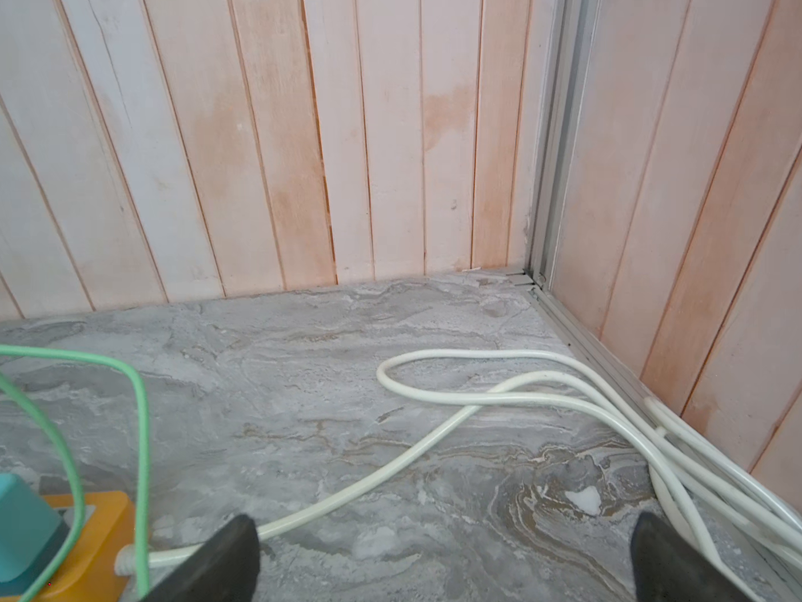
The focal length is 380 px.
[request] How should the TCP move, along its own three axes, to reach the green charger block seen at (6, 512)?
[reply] 178 millimetres to the left; 46 millimetres down; 41 millimetres forward
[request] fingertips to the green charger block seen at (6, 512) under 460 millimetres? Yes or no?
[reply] yes
